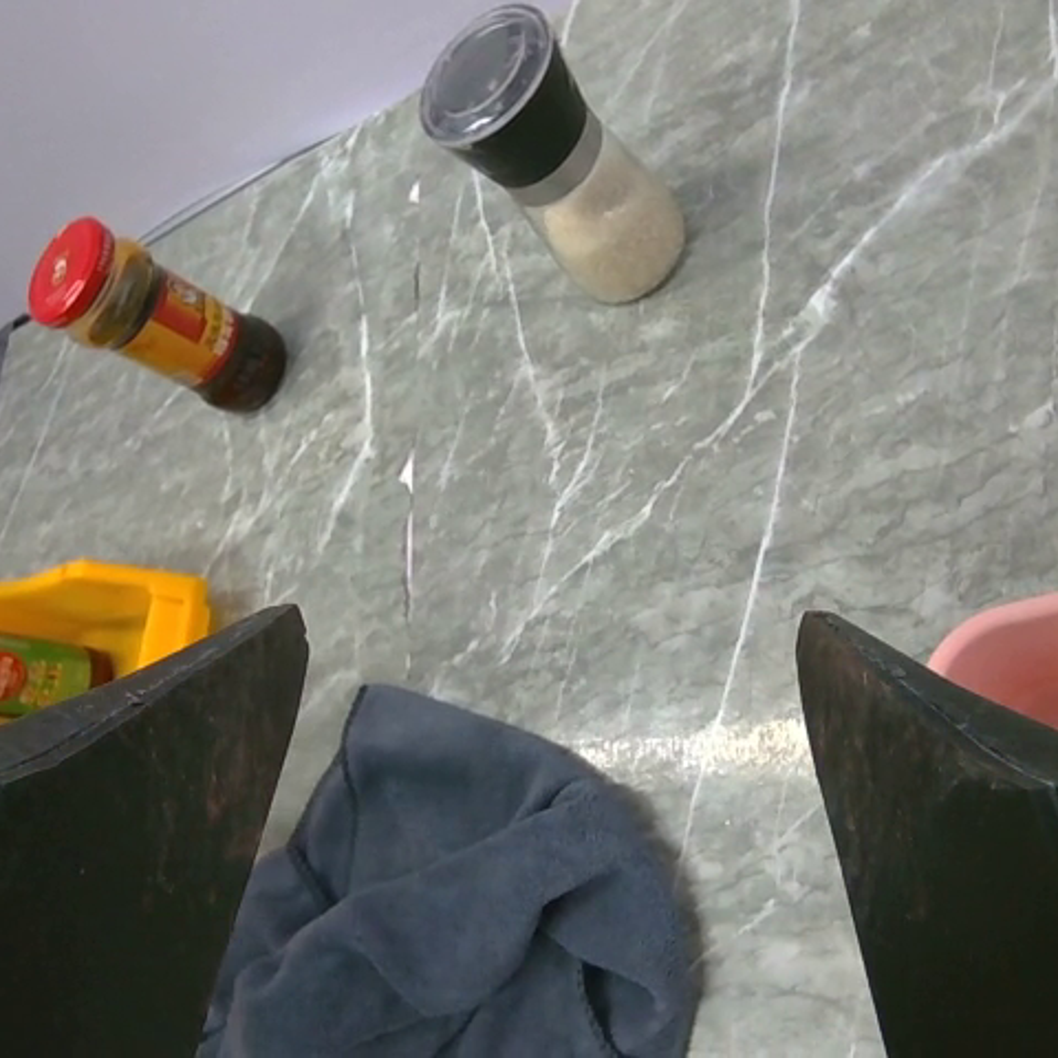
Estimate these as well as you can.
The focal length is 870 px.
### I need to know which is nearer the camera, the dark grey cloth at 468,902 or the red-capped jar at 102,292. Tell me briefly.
Should be the dark grey cloth.

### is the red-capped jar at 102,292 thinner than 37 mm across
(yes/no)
no

